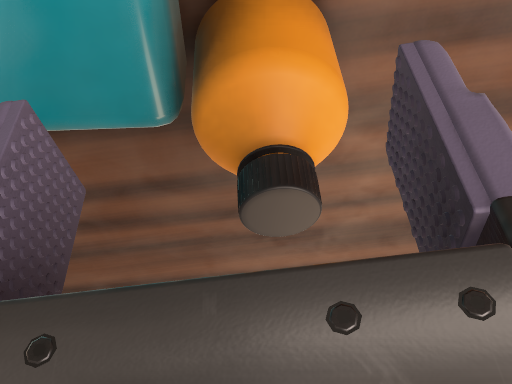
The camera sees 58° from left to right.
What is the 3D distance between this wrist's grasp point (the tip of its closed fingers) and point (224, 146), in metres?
0.074

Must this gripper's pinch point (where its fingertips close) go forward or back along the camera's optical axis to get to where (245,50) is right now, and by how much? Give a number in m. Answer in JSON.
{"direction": "forward", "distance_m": 0.066}

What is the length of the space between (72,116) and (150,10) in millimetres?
68

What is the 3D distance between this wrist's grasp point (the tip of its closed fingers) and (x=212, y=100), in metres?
0.073

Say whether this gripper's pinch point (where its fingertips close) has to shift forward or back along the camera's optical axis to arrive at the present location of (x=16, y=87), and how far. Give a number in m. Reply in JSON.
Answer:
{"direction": "forward", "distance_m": 0.075}

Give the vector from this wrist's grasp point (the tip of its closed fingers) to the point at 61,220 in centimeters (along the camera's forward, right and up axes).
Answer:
(-0.1, -4.5, -2.7)

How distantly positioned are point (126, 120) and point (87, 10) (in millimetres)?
57

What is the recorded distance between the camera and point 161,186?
35.2 centimetres

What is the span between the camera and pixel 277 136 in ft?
0.624

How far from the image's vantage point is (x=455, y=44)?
26.9 cm

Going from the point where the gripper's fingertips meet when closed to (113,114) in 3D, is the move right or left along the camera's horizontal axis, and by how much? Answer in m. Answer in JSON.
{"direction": "left", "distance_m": 0.058}

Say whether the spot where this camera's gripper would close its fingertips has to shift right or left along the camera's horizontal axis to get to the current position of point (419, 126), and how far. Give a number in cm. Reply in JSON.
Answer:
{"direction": "right", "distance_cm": 4.6}

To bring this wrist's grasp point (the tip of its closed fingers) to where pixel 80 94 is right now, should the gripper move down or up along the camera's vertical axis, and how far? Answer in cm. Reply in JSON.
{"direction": "up", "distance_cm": 2.6}

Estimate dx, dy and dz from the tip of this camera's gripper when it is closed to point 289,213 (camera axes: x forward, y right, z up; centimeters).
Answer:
(5.5, 2.3, -2.7)

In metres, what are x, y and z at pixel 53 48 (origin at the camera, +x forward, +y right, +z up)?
(0.191, -0.084, 0.060)

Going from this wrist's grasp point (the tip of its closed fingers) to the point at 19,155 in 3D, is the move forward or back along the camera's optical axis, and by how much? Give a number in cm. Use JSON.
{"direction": "back", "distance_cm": 1.8}

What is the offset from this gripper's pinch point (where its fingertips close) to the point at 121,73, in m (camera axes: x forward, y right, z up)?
(0.072, -0.049, 0.034)

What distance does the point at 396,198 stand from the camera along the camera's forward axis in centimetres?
38.0

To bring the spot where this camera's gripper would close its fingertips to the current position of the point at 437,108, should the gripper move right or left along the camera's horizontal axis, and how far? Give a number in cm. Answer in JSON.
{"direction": "right", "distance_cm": 4.8}

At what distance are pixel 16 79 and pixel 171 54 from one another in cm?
6.9
